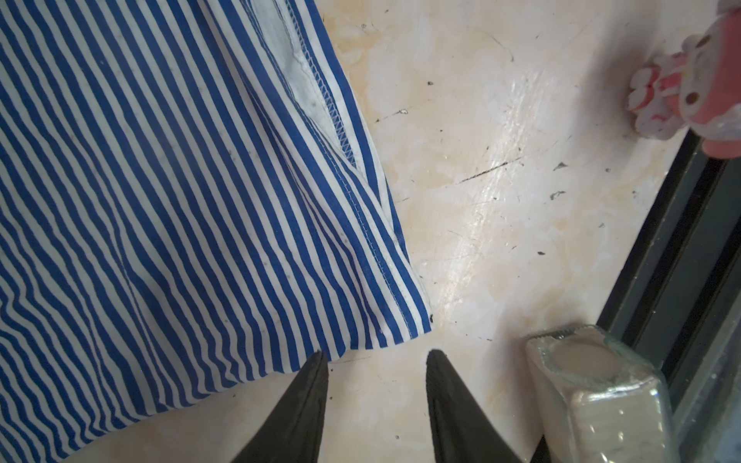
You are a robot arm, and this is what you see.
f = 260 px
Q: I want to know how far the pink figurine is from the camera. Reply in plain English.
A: That's 4.5 inches.
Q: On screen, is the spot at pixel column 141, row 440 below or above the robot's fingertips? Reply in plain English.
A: The spot at pixel column 141, row 440 appears below the robot's fingertips in the picture.
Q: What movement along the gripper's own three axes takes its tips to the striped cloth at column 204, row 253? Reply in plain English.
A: 3.7 inches left, 0.3 inches up and 2.4 inches forward.
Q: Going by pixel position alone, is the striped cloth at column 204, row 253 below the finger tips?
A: No.
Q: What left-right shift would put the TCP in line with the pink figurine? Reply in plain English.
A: Roughly 5.3 inches right for the pink figurine.
